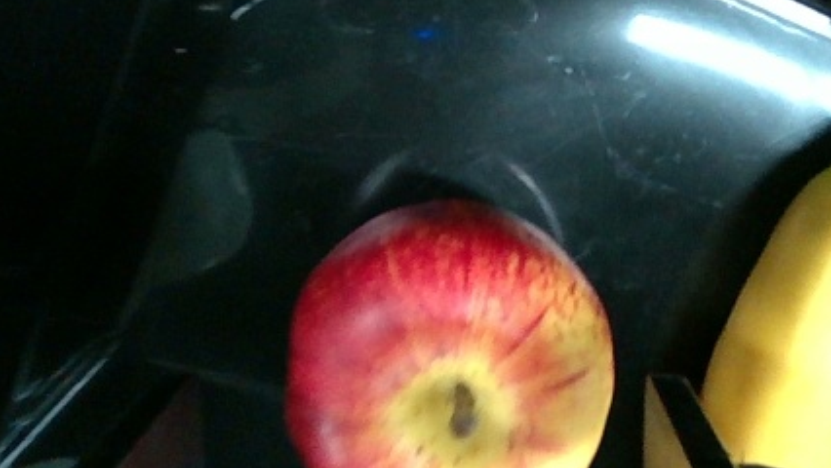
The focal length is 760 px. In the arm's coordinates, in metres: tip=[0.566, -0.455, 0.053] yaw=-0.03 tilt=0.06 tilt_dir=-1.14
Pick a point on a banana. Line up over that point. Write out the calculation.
Banana: pixel (826, 320)
Going straight down, the gripper lands at: (423, 419)
Error right in the image ≈ 0.099 m
Error up in the image ≈ 0.010 m
Image right, in the arm's axes = (cos(yaw), sin(yaw)) = (cos(-0.03), sin(-0.03)) = (1.000, -0.030)
Image up, in the arm's axes = (-sin(yaw), cos(yaw)) = (0.030, 1.000)
Move = error right × image right + error up × image up = 0.099 × (1.000, -0.030) + 0.010 × (0.030, 1.000) = (0.099, 0.007) m
New position = tip + move = (0.566, -0.455) + (0.099, 0.007) = (0.665, -0.448) m
Length of the move = √(0.099² + 0.007²) = 0.099 m
Lined up already (within 0.02 m)? 0.099 ≥ 0.02, so no
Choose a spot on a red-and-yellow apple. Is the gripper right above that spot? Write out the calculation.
Red-and-yellow apple: pixel (449, 369)
Going straight down, the gripper lands at: (423, 419)
Error right in the image ≈ 0.006 m
Error up in the image ≈ 0.019 m
Image right, in the arm's axes = (cos(yaw), sin(yaw)) = (cos(-0.03), sin(-0.03)) = (1.000, -0.030)
Image up, in the arm's axes = (-sin(yaw), cos(yaw)) = (0.030, 1.000)
Move = error right × image right + error up × image up = 0.006 × (1.000, -0.030) + 0.019 × (0.030, 1.000) = (0.007, 0.019) m
New position = tip + move = (0.566, -0.455) + (0.007, 0.019) = (0.573, -0.436) m
Length of the move = √(0.007² + 0.019²) = 0.02025 m
Lined up (within 0.02 m)? 0.02025 ≥ 0.02, so no
